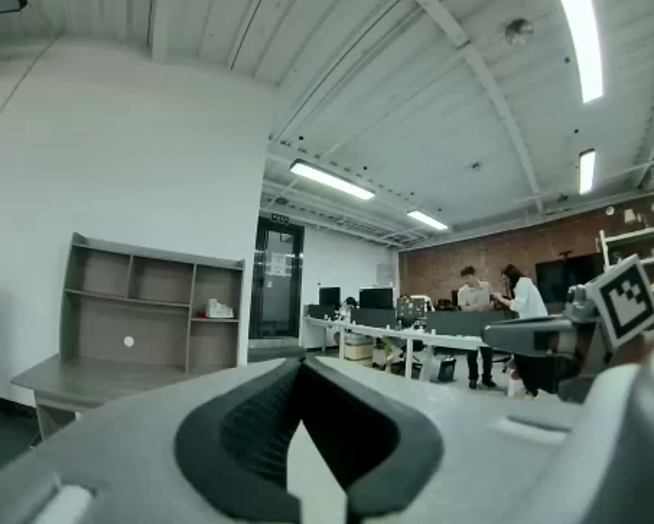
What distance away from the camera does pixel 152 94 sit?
0.930 m

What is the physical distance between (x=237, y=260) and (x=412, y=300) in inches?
90.15

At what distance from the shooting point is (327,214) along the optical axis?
4489mm

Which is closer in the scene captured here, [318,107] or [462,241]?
[318,107]

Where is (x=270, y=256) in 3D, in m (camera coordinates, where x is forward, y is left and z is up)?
(4.236, 1.121, 0.114)

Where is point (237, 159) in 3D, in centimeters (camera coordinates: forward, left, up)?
(127.7, 58.1, 68.1)

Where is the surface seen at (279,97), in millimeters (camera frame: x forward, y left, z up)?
(1691, 411, 1532)

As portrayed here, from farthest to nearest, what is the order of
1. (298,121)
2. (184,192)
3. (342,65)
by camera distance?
(298,121), (342,65), (184,192)

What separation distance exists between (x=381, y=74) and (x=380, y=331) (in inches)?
108.16

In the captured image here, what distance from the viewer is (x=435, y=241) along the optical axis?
5.211 metres

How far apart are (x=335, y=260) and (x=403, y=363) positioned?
8.553 ft

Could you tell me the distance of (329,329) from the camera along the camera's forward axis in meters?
4.580

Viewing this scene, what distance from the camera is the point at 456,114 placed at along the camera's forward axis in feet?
5.965

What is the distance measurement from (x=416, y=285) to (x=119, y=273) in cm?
581.9

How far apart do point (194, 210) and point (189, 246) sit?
214mm

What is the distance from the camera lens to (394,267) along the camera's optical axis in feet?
19.869

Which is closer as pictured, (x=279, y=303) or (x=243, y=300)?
(x=243, y=300)

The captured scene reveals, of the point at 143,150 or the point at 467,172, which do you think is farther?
the point at 467,172

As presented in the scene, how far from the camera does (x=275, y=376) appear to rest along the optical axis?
0.291 feet

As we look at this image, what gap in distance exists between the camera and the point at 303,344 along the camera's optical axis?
4.225 metres

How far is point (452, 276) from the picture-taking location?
4871 mm

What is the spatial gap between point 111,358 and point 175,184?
1010 millimetres

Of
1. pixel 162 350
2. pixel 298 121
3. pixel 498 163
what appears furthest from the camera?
pixel 498 163
